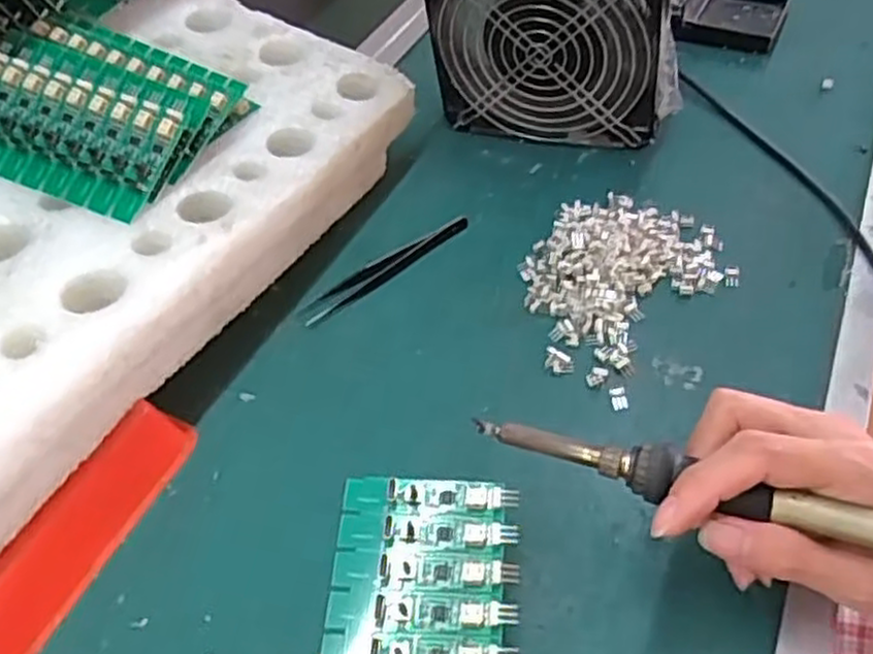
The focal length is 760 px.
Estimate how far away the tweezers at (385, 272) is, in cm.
46.6
